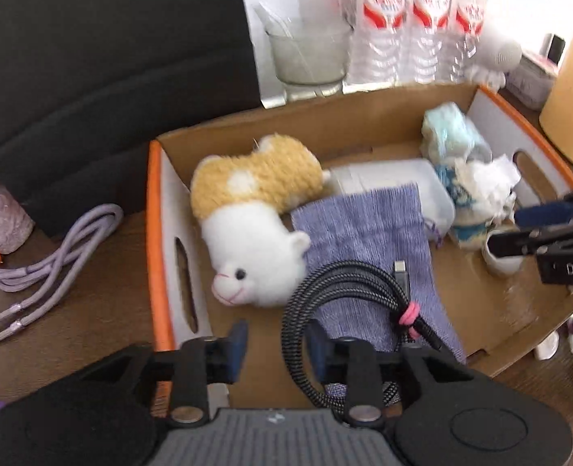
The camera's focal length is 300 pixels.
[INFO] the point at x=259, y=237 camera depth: 0.188 metres
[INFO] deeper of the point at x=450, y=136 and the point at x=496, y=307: the point at x=450, y=136
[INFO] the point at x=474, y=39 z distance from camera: 0.268 metres
